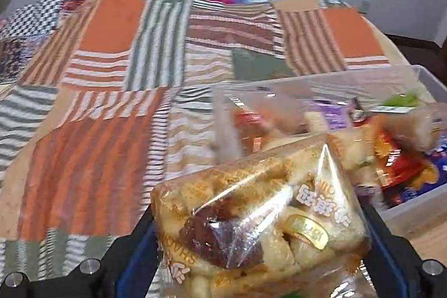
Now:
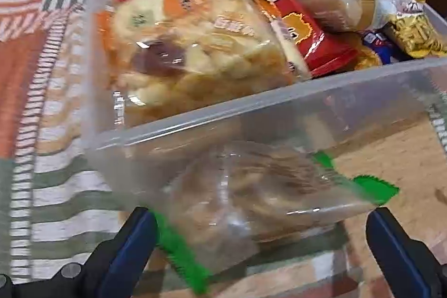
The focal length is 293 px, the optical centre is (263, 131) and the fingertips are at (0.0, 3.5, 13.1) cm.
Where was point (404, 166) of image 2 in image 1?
out of view
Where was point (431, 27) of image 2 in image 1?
out of view
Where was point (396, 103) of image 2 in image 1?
out of view
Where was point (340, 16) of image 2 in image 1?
[415, 142]
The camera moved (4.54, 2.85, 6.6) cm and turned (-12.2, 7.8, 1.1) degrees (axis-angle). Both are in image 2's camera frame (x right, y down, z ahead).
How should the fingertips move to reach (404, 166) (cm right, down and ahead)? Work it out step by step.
In image 1: out of view, so can't triangulate
Depth ≈ 18.9 cm
Right of the camera ≈ 10.0 cm
Down from the camera ≈ 2.5 cm
From the fingertips = (right, down, depth) - fingertips = (10.0, 2.5, 18.9) - (0.0, 3.5, 13.1) = (10.0, -1.0, 5.8) cm
Between the fingers? no
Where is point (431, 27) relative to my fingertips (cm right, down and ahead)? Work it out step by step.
In image 1: out of view, so can't triangulate
Depth ≈ 18.4 cm
Right of the camera ≈ 12.7 cm
Down from the camera ≈ -7.8 cm
From the fingertips = (right, down, depth) - fingertips = (12.7, -7.8, 18.4) - (0.0, 3.5, 13.1) = (12.7, -11.3, 5.3) cm
Between the fingers? no
